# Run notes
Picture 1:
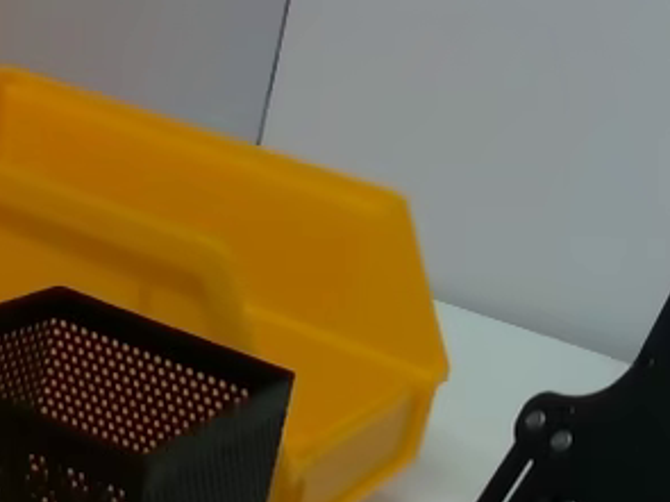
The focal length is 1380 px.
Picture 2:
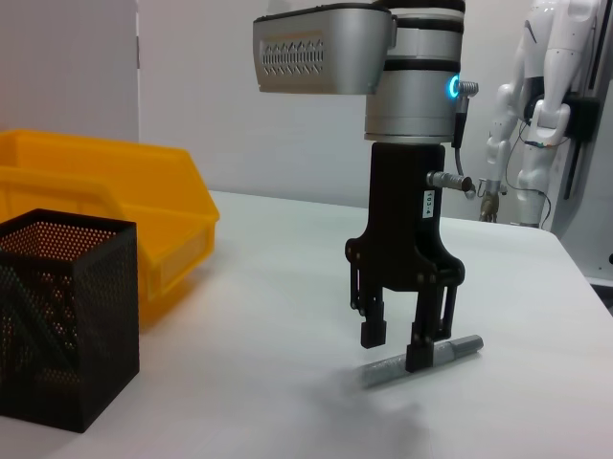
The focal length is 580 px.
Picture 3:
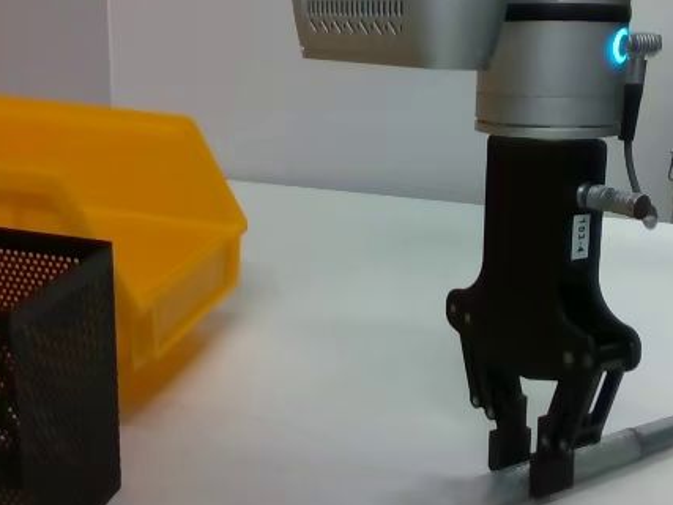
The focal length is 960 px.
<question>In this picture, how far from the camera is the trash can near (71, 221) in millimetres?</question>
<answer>433 mm</answer>
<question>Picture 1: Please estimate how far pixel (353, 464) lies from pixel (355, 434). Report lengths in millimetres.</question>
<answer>13 mm</answer>
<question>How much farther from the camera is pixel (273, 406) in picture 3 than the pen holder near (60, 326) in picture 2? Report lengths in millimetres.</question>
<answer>159 mm</answer>
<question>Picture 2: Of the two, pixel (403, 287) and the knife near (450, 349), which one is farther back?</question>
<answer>The knife near (450, 349)</answer>
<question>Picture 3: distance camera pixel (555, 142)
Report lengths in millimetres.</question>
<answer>324 mm</answer>
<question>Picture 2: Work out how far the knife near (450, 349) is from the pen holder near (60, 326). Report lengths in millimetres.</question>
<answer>278 mm</answer>
